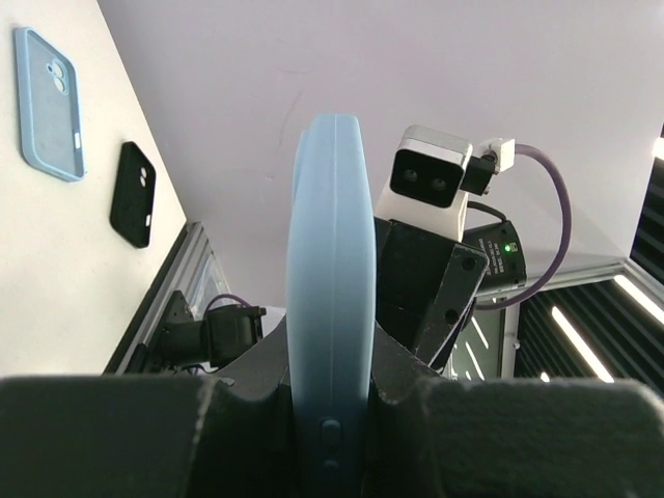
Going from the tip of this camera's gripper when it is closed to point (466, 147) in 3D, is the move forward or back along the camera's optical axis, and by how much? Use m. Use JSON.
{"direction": "forward", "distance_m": 0.089}

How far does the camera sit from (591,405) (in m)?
0.033

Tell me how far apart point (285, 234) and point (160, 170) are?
277 mm

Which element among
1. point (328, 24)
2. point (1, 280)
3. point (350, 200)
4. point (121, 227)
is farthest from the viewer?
point (328, 24)

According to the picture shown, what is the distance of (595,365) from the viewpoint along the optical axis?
278.1cm

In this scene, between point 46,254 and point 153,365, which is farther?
point 153,365

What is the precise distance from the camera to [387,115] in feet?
2.370

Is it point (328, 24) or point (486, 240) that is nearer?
point (486, 240)

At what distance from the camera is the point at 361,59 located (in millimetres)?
673

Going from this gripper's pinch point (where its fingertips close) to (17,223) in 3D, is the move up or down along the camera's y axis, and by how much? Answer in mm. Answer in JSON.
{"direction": "up", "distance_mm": 46}

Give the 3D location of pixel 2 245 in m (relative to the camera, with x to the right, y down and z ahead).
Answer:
(-0.287, -0.009, 0.348)

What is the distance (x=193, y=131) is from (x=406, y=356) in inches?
29.05

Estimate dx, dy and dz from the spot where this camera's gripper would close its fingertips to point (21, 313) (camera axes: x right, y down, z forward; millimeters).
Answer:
(-275, 34, 206)

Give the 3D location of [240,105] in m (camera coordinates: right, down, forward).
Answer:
(-0.166, -0.263, 0.711)

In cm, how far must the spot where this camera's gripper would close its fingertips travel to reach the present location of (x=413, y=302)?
12.4

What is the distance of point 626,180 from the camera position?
0.790 meters

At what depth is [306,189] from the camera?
7.6 cm

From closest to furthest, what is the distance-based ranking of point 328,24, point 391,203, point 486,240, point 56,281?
point 391,203
point 486,240
point 56,281
point 328,24

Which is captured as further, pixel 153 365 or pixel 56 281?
pixel 153 365

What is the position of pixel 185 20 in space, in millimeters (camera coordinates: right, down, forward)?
(-236, -372, 637)

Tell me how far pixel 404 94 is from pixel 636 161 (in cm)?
47.2

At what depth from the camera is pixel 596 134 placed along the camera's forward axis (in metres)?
0.739

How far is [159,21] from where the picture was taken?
63.6 centimetres

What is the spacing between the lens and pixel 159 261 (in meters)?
0.634

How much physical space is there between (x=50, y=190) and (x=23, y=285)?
0.110 metres

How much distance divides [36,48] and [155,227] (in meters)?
0.275

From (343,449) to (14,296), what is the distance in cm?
39.4
